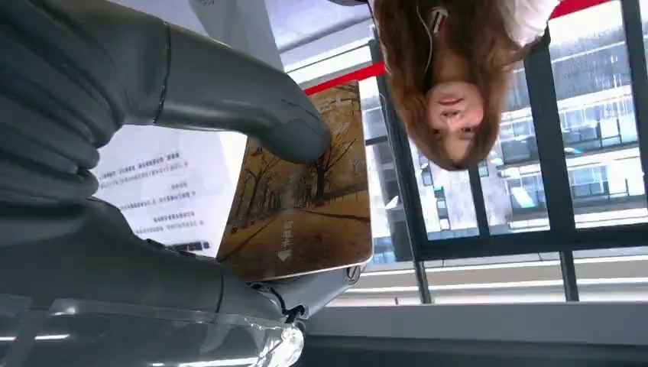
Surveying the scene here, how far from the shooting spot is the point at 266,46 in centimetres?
116.0

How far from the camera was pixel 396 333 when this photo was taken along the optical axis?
3441mm

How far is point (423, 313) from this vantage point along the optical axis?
3317mm

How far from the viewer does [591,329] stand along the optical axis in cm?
288.1

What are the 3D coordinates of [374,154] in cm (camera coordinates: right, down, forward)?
(50.0, -31.7, 336.3)

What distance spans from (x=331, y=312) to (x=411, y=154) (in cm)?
191.5

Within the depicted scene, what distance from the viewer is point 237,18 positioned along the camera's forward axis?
3.590 feet

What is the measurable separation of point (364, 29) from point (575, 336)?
3323 millimetres

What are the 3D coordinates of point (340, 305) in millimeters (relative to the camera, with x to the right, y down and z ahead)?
(172, 1307, 3616)

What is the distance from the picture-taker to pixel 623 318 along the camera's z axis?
279.4 centimetres

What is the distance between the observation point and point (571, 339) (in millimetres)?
2943

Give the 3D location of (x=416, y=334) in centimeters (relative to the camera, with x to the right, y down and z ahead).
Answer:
(94.4, 152.2, 337.3)

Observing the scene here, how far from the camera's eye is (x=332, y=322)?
3652 mm

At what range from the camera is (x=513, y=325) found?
10.089 ft
